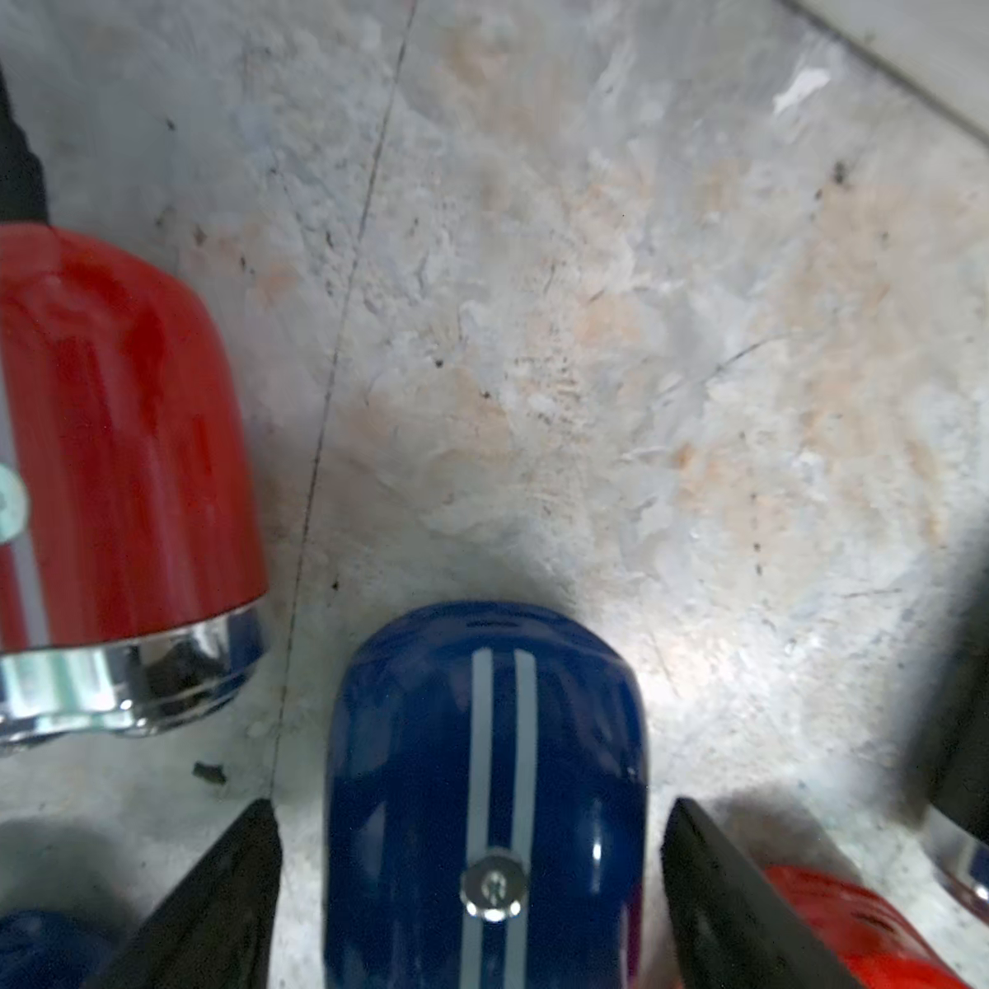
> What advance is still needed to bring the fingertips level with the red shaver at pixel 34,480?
Approx. 6 mm
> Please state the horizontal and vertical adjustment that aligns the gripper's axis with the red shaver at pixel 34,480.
Left 59 mm / up 57 mm
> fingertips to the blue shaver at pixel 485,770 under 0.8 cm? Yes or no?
No
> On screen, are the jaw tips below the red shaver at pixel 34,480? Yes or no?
Yes
